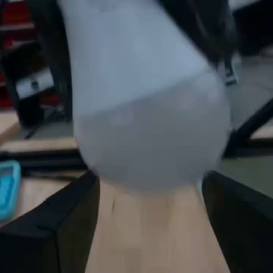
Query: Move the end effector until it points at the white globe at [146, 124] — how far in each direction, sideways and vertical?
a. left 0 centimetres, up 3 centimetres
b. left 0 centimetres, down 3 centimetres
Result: a
